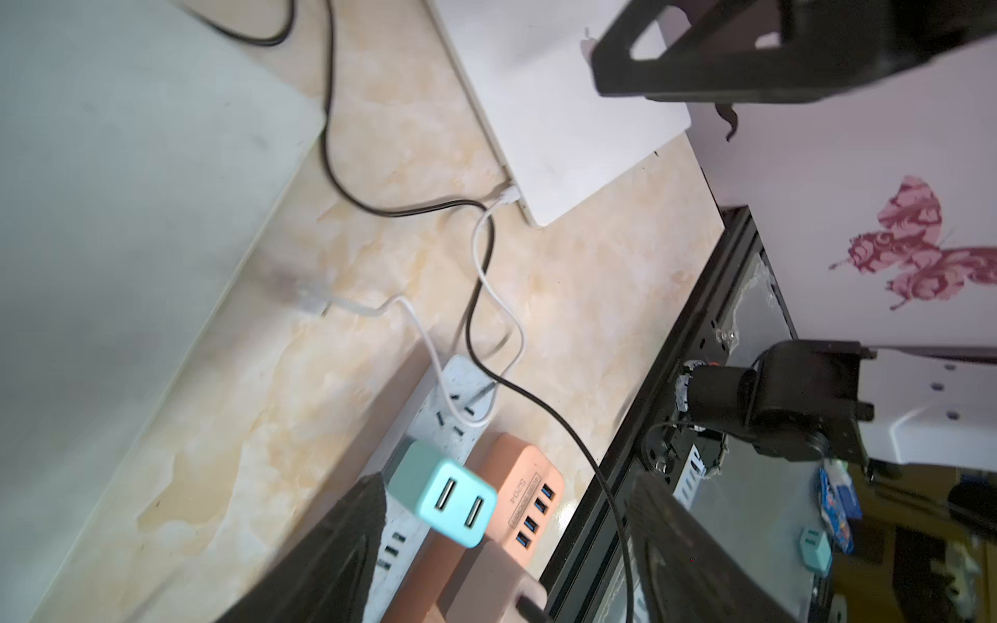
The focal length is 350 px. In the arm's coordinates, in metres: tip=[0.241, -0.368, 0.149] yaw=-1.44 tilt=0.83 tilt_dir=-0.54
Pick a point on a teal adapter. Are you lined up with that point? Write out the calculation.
Teal adapter: at (441, 501)
Where the gripper would land if lowered vertically: (371, 423)
Offset right in the image ≈ 0.014 m
Offset up in the image ≈ -0.022 m
Image right, in the arm's axes = (cos(yaw), sin(yaw)) = (cos(-1.44), sin(-1.44)) = (0.130, -0.991)
Image up, in the arm's axes = (-sin(yaw), cos(yaw)) = (0.991, 0.130)
Move = offset right × image right + offset up × image up = 0.014 × (0.130, -0.991) + (-0.022) × (0.991, 0.130) = (-0.020, -0.017) m
New position = tip + move = (0.241, -0.368) + (-0.020, -0.017) = (0.221, -0.385) m
Distance to move = √((-0.020)² + (-0.017)²) = 0.026 m
Lined up (within 0.02 m)? 0.026 ≥ 0.02, so no
